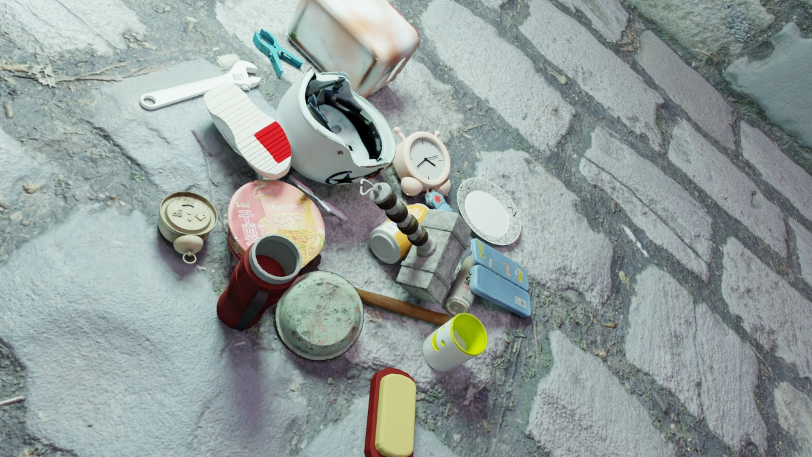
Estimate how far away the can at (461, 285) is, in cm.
123.6
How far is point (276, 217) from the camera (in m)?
1.01
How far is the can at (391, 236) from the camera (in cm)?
120.4
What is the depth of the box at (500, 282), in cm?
127.5
